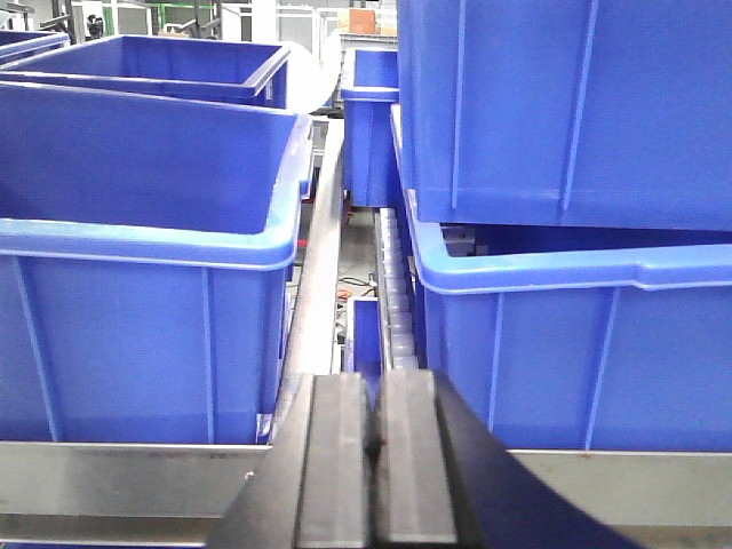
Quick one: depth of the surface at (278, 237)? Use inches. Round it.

Approx. 13 inches

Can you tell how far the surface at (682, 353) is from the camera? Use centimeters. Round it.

Approx. 36 centimeters

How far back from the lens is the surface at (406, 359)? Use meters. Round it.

Approx. 0.48 meters

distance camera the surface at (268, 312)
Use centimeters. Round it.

Approx. 35 centimeters

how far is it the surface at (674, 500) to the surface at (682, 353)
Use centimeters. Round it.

Approx. 12 centimeters

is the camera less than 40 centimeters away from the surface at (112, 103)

No

